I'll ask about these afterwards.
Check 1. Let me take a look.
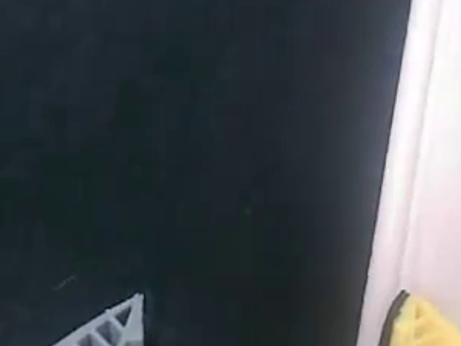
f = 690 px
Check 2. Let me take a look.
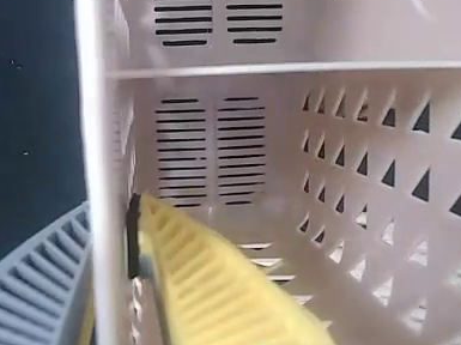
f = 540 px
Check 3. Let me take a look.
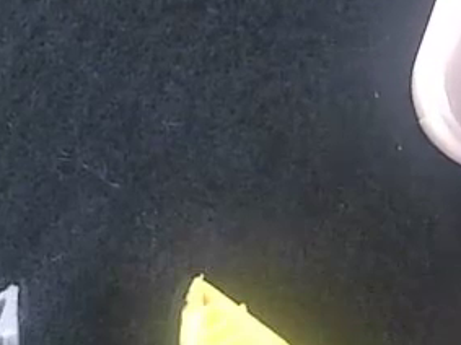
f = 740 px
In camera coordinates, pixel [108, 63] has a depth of 0.16 m.
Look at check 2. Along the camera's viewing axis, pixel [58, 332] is 0.09 m out.
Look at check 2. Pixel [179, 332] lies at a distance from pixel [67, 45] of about 0.17 m.
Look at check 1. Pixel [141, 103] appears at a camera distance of 0.19 m.
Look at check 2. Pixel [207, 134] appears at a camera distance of 0.25 m.
